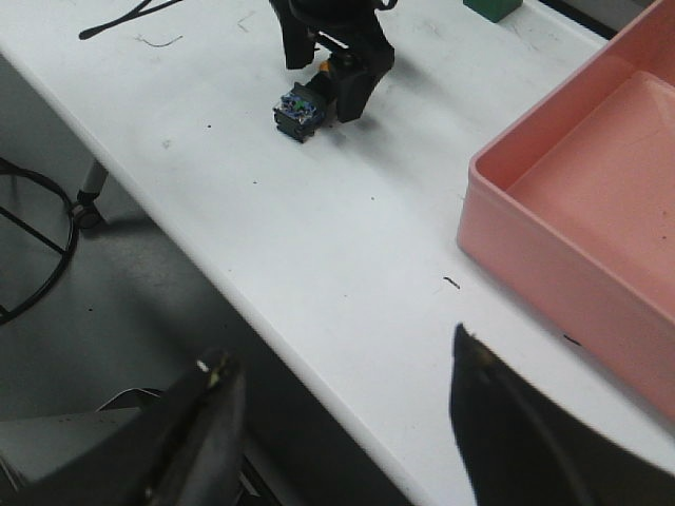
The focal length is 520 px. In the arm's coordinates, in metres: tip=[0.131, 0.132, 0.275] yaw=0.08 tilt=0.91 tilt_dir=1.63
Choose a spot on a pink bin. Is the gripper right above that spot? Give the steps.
Pink bin: at (567, 215)
Spot straight below the gripper: (339, 502)
Gap right in the image ≈ 0.199 m
Gap up in the image ≈ 0.217 m
Image right, in the arm's axes = (cos(yaw), sin(yaw)) = (cos(0.08), sin(0.08)) = (0.997, 0.080)
Image up, in the arm's axes = (-sin(yaw), cos(yaw)) = (-0.080, 0.997)
Move = gap right × image right + gap up × image up = 0.199 × (0.997, 0.080) + 0.217 × (-0.080, 0.997) = (0.181, 0.232) m
Target = tip + move = (0.131, 0.132) + (0.181, 0.232) = (0.312, 0.364) m
Length of the move = √(0.181² + 0.232²) = 0.294 m
Lined up (within 0.02 m)? 0.294 ≥ 0.02, so no
